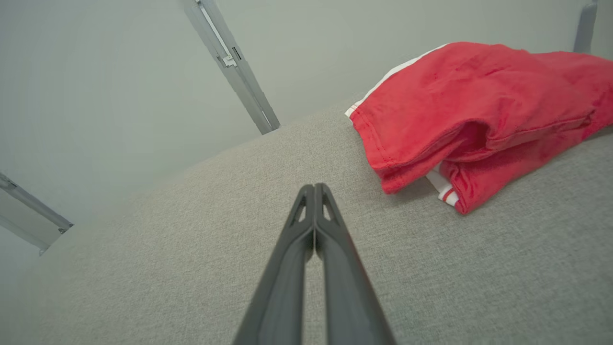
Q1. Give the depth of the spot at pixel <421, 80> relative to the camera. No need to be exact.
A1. around 22 cm

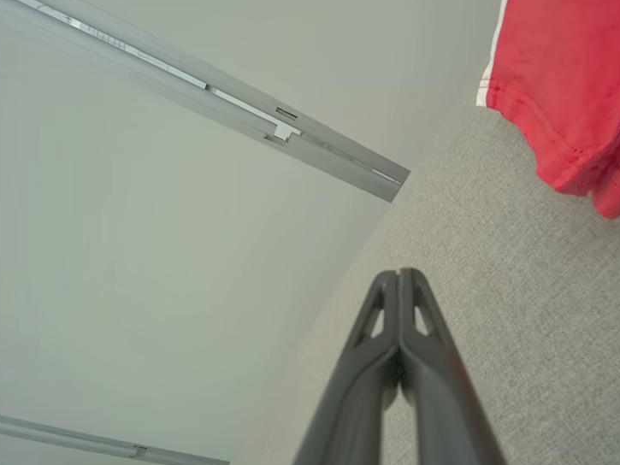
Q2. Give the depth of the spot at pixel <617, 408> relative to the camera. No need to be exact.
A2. around 14 cm

